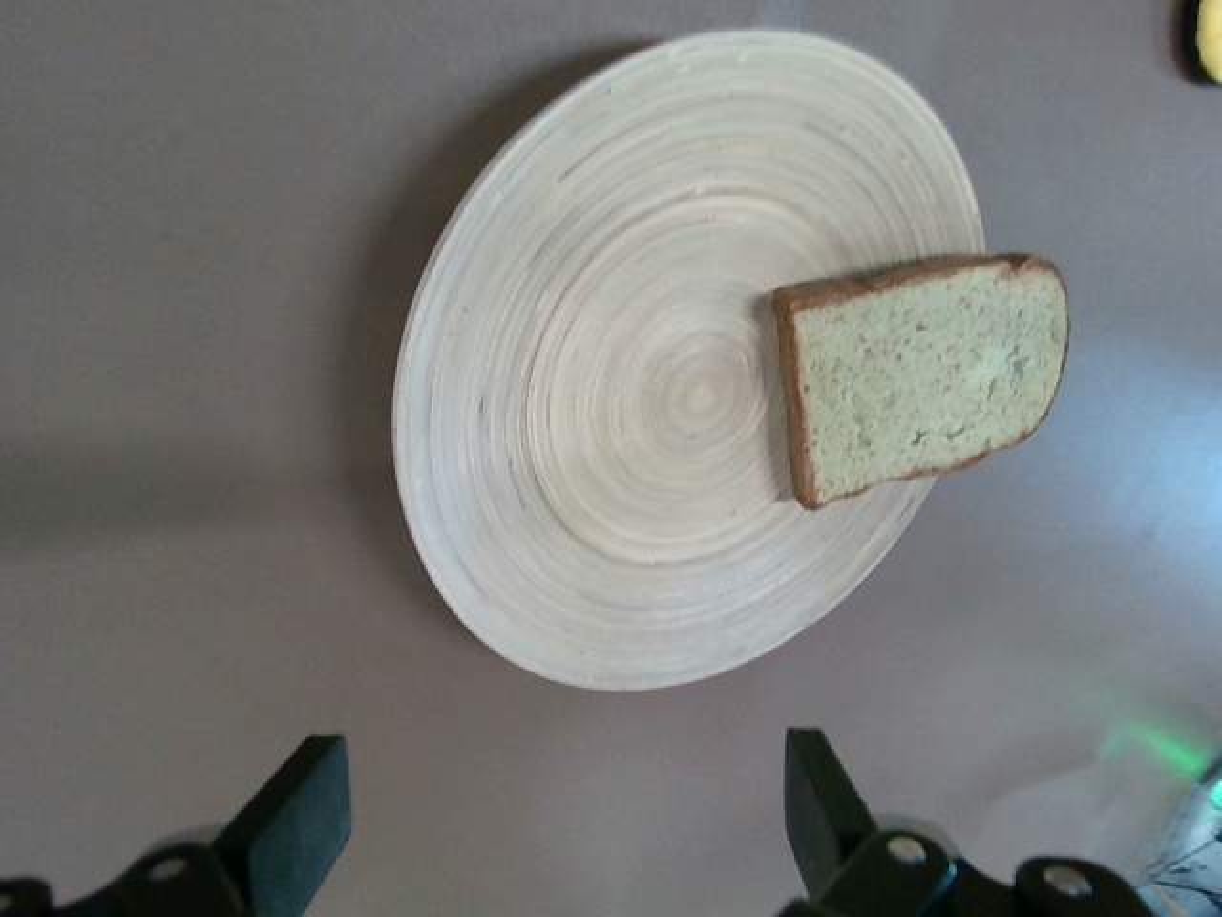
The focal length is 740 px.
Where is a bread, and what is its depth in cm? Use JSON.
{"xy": [923, 367], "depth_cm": 35.9}
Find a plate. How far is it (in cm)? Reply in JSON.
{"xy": [608, 524], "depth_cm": 35.5}
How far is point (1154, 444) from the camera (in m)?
0.573
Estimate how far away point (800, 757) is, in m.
0.135
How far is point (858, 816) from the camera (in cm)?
11.5
